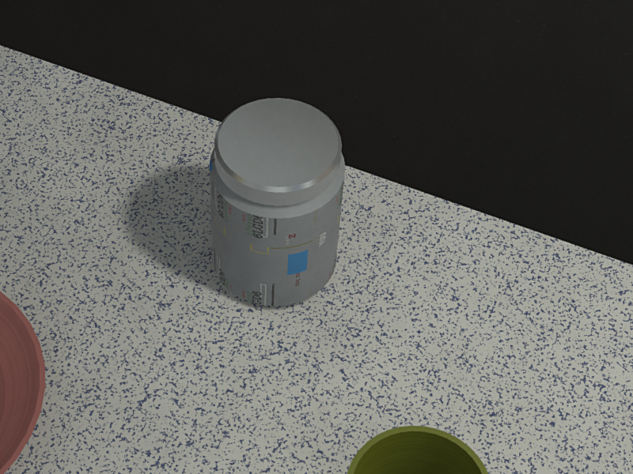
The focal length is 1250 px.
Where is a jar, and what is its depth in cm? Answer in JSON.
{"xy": [275, 201], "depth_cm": 66.2}
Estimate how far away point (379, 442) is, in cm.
59.0
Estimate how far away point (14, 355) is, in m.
0.692
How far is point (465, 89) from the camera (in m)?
1.133
